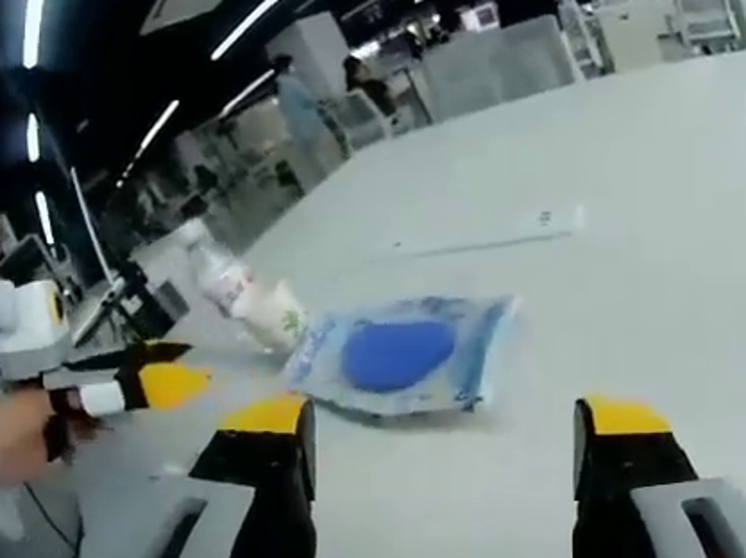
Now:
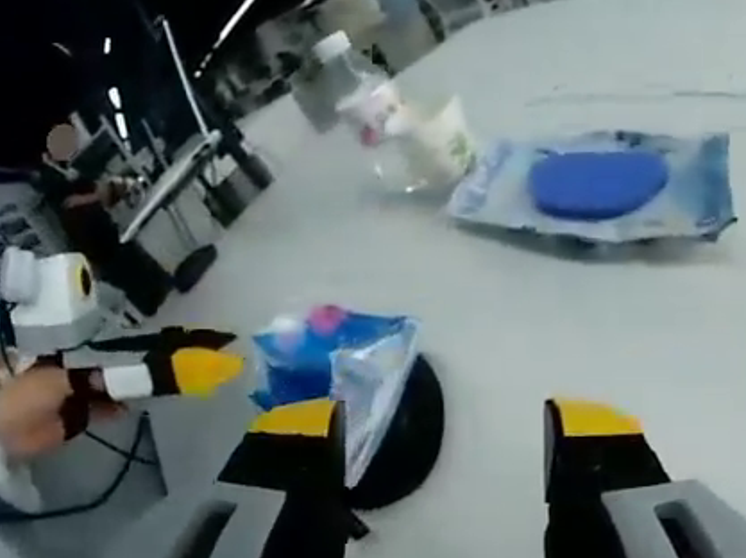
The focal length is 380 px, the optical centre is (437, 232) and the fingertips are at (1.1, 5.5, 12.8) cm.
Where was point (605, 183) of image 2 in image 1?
[397, 356]
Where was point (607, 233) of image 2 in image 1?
[388, 407]
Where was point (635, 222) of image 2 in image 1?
[413, 395]
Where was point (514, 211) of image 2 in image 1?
[329, 382]
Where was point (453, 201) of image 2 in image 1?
[287, 370]
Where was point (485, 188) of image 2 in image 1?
[311, 358]
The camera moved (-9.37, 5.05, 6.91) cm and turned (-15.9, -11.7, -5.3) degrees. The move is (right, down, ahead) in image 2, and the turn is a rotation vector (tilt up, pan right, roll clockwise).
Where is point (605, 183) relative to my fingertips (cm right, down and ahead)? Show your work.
Same point in image 1: (397, 356)
Lens distortion: too large to triangulate
Estimated depth ≈ 25.0 cm
Right of the camera ≈ 12.0 cm
Down from the camera ≈ -3.5 cm
Offset = (right, down, depth) − fingertips = (12.0, -3.5, 25.0) − (1.1, 5.5, 12.8) = (10.9, -9.0, 12.2) cm
Would closing now pinch that exact spot? no
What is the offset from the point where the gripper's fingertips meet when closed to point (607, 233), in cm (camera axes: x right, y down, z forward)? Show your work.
Same point in image 1: (388, 407)
Lens distortion: too large to triangulate
Estimated depth ≈ 21.7 cm
Right of the camera ≈ 10.5 cm
Down from the camera ≈ 0.1 cm
Offset = (right, down, depth) − fingertips = (10.5, 0.1, 21.7) − (1.1, 5.5, 12.8) = (9.4, -5.4, 8.9) cm
Would closing now pinch that exact spot? no
